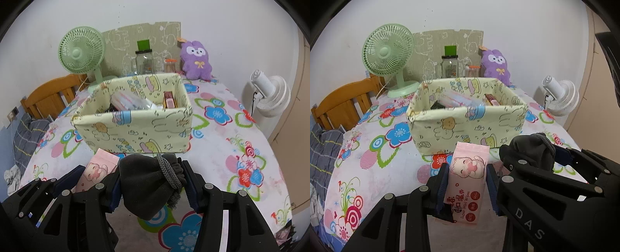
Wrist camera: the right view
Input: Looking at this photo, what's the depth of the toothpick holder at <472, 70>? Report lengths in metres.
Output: The toothpick holder at <472, 70> sits about 0.507 metres away.
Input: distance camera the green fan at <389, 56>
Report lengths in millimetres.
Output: About 278 millimetres from the camera.
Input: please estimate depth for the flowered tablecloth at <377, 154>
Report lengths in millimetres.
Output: 211 millimetres or so.
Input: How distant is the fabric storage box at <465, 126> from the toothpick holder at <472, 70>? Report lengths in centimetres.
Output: 44.4 centimetres or so.
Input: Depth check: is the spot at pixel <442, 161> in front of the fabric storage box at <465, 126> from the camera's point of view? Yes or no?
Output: No
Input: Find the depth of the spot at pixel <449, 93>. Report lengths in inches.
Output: The spot at pixel <449, 93> sits about 8.7 inches away.
